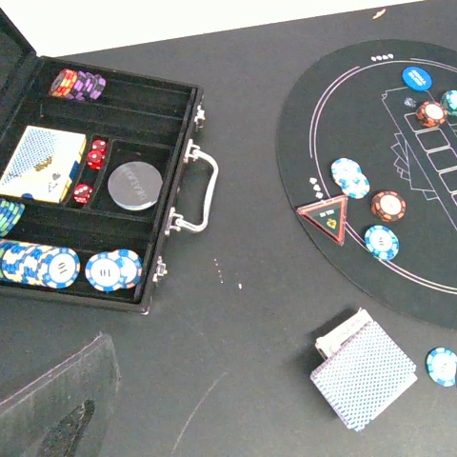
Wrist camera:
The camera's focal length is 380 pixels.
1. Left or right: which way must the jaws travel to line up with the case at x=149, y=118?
left
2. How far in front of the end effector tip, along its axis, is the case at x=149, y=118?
0.403 meters
